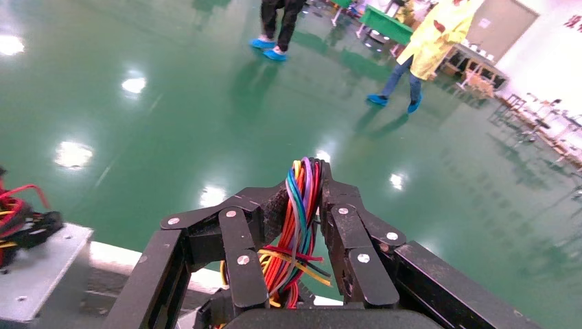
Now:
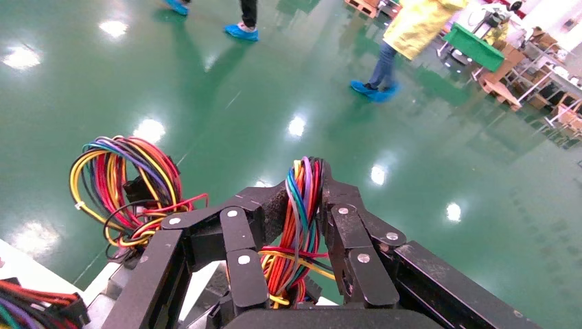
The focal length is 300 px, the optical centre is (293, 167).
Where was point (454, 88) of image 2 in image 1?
[378, 66]
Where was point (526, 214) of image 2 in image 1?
[454, 171]
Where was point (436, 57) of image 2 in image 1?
[357, 39]
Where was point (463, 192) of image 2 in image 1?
[401, 161]
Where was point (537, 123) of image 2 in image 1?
[452, 89]
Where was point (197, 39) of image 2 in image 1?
[108, 46]
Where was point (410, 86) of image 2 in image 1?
[337, 69]
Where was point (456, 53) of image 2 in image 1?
[373, 34]
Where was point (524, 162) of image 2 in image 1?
[447, 125]
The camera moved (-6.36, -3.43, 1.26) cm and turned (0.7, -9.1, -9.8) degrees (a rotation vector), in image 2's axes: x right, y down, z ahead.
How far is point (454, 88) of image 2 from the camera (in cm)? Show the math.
In image 1: (378, 66)
Lens distortion: small
Without the rotation = (378, 66) rotated by (-0.7, 9.1, 9.8) degrees = (449, 85)
Parallax in x = 449 - 454 = -5 px, too small to triangulate
Depth ≈ 399.0 cm
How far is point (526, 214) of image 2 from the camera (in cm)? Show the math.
In image 1: (454, 171)
Lens distortion: small
Without the rotation = (454, 171) rotated by (-0.7, 9.1, 9.8) degrees = (518, 210)
Parallax in x = 518 - 526 = -8 px, too small to triangulate
Depth ≈ 259.5 cm
